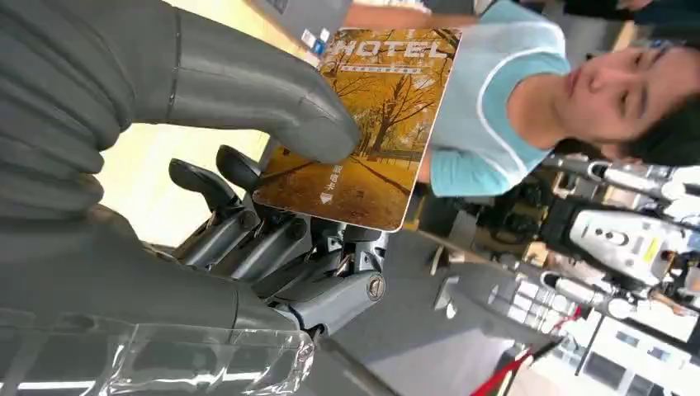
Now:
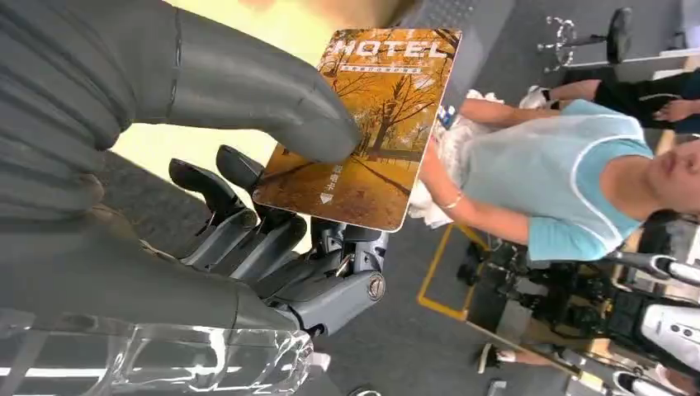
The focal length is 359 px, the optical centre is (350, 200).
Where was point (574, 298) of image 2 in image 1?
[516, 205]
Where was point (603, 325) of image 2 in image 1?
[537, 231]
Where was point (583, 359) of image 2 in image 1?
[516, 262]
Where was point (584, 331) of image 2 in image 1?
[520, 237]
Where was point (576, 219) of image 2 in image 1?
[481, 150]
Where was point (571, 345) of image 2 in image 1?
[508, 250]
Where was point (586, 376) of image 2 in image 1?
[519, 276]
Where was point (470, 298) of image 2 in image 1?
[421, 208]
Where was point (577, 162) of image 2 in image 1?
[486, 84]
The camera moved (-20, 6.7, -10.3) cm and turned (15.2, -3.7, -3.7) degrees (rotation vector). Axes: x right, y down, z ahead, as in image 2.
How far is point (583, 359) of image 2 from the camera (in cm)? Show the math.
Match in image 1: (516, 262)
Lens distortion: small
Corrected for the turn = (516, 262) rotated by (-15.2, 3.7, 3.7) degrees = (554, 385)
Parallax in x = 554 - 583 = -29 px
Pixels from centre = 554 - 350 = 204 px
Depth = (focal length × move right - pixels from centre × move ahead) / parallax = (359 × (-20) - 204 × (-10.3)) / (-29) = (-7180 - (-2101.2)) / (-29) = -5078.8 / (-29) = 175.1 cm
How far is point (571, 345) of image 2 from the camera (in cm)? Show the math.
Match in image 1: (508, 250)
Lens distortion: small
Corrected for the turn = (508, 250) rotated by (-15.2, 3.7, 3.7) degrees = (544, 369)
Parallax in x = 544 - 571 = -27 px
Pixels from centre = 544 - 350 = 194 px
Depth = (focal length × move right - pixels from centre × move ahead) / parallax = (359 × (-20) - 194 × (-10.3)) / (-27) = (-7180 - (-1998.2)) / (-27) = -5181.8 / (-27) = 191.9 cm
